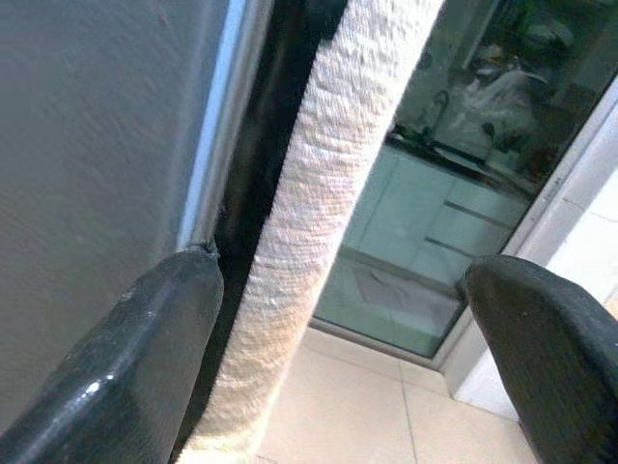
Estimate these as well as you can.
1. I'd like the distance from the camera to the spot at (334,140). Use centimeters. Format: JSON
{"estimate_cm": 8.9}
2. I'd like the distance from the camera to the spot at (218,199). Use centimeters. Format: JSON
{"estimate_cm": 8.9}
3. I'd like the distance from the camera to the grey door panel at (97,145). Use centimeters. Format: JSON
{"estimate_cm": 9.0}
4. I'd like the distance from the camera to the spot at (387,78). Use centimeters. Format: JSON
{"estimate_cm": 8.7}
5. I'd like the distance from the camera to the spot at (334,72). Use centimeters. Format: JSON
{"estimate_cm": 8.1}
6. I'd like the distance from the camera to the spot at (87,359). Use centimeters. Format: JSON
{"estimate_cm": 5.7}
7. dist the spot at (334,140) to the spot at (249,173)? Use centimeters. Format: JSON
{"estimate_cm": 2.1}
